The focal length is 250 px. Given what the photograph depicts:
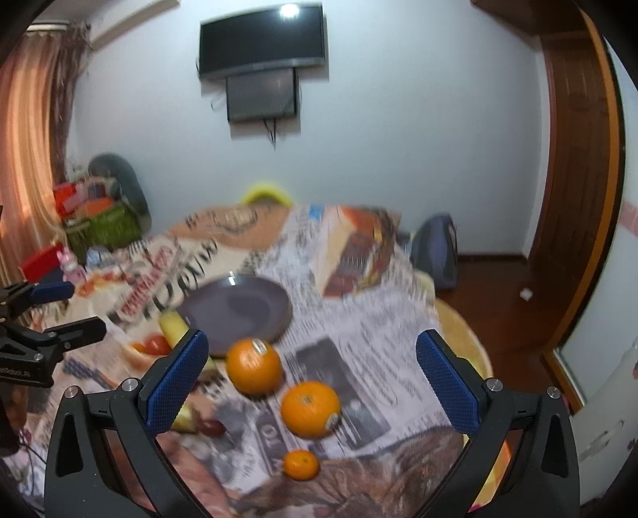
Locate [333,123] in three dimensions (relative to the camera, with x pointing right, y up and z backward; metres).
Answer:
(0.124, 0.796, -1.233)

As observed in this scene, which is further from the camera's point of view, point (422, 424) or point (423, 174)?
point (423, 174)

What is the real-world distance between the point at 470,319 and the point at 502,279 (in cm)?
62.9

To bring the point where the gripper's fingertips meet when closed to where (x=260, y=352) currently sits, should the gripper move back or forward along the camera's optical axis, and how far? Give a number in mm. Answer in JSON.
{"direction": "forward", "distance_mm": 136}

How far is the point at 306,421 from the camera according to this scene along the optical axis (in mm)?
207

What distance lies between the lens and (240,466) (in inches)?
6.93

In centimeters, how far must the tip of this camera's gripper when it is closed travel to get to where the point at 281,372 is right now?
17.8

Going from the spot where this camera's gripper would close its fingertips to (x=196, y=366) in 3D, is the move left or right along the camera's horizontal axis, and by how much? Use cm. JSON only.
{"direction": "left", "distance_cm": 5.3}

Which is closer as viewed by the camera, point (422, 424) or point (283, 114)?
point (422, 424)

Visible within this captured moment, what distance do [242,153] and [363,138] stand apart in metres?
0.719

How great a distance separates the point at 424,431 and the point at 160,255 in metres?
0.651

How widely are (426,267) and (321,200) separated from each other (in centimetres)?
74.9

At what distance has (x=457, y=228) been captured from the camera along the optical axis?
1.515m

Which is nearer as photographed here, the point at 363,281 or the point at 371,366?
the point at 371,366

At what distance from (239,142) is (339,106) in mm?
620

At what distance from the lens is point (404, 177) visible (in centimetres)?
136.7

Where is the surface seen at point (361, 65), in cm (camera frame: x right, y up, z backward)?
(27.9, 112.7, -104.5)

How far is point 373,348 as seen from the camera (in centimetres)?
32.9

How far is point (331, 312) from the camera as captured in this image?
395 mm

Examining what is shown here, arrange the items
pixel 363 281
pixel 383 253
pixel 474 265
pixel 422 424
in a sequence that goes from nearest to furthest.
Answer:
pixel 422 424
pixel 363 281
pixel 383 253
pixel 474 265

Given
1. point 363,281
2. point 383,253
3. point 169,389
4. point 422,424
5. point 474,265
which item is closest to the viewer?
point 169,389

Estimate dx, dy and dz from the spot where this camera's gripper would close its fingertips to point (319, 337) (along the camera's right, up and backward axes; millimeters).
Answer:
(11, -71, -221)

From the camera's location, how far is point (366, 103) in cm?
116.4

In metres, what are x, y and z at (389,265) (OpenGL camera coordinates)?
(0.169, -0.003, -0.521)

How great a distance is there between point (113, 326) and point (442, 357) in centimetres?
47.9

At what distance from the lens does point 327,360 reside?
1.023 ft

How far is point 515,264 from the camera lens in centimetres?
156.1
